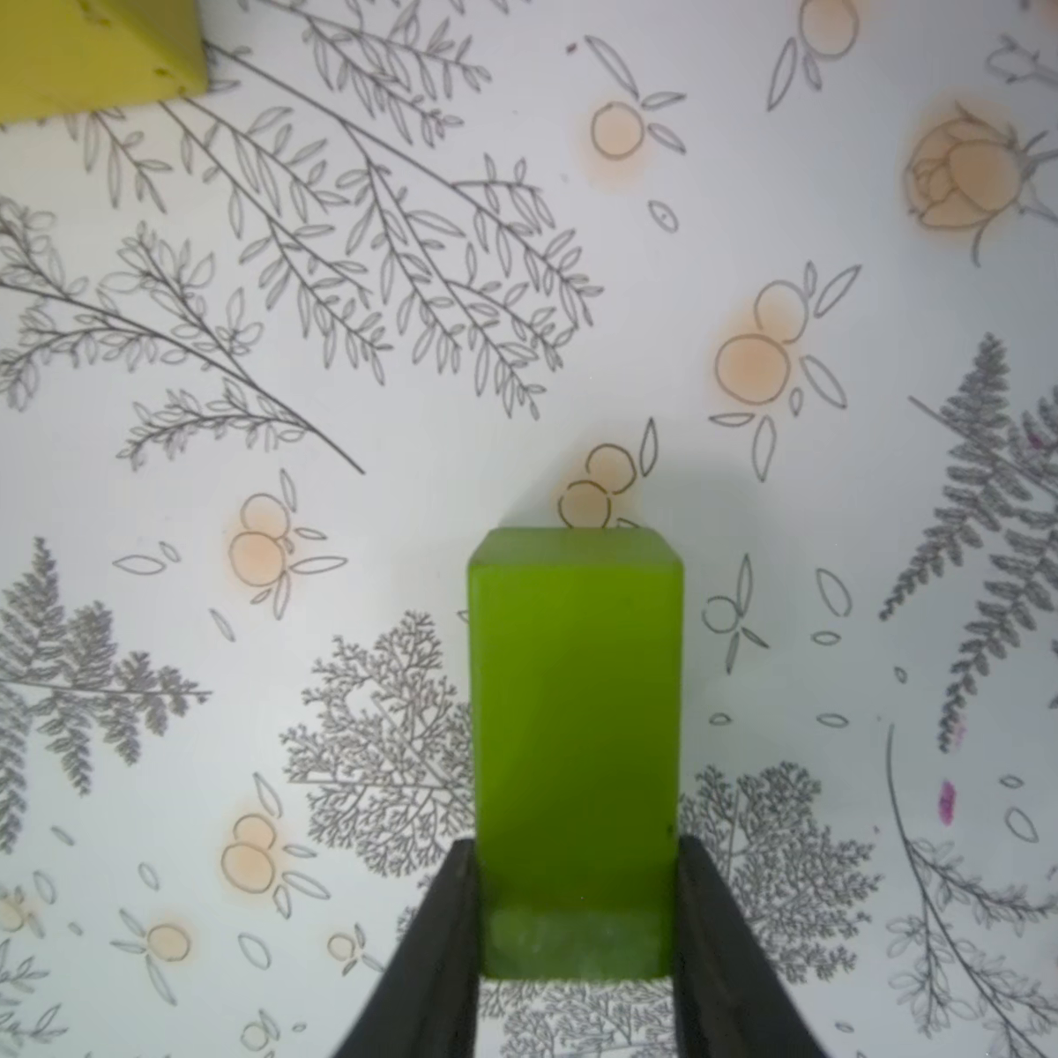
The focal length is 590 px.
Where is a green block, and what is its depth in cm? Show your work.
Location: (574, 592)
Edge pixels: (475, 753), (678, 754)
Size in the image = √((678 − 475)² + (754 − 753)²) = 203 px
Actual size ≈ 2.9 cm
Distance = focal length × actual size ÷ size in the image = 590 × 2.9 ÷ 203 = 8.4 cm
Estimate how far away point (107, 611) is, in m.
0.112
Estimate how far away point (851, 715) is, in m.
0.114
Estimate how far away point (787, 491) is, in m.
0.108
